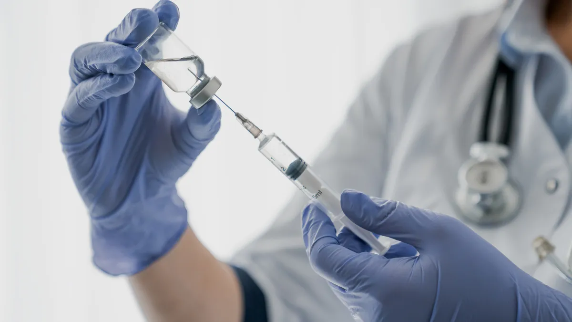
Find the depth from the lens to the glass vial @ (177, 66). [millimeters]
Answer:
The depth is 443 millimeters.
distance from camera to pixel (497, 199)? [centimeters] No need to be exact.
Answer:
It's roughly 53 centimeters from the lens.
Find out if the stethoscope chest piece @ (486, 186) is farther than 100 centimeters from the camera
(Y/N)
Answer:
N.
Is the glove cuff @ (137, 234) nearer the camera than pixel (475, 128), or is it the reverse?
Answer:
It's the glove cuff @ (137, 234).
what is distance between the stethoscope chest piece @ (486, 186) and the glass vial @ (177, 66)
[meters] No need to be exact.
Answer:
About 0.23 meters.
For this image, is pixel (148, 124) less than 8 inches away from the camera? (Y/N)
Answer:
N.
